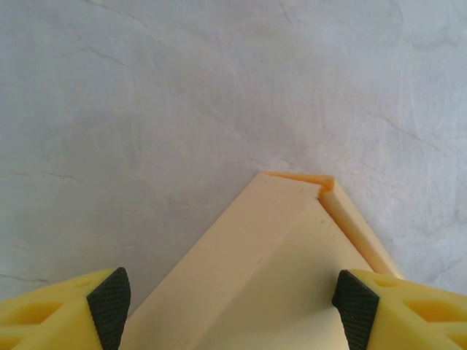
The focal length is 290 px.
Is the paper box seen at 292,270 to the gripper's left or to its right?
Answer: right
